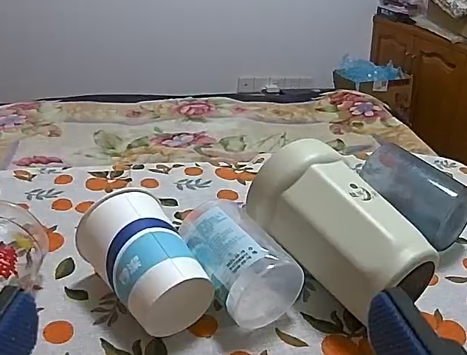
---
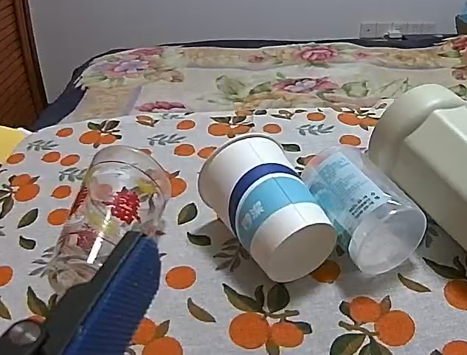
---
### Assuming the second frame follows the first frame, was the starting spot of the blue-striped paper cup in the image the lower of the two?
Yes

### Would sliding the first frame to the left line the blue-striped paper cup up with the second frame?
No

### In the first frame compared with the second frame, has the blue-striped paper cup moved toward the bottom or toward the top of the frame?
Toward the bottom

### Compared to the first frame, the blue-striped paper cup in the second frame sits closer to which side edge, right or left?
Right

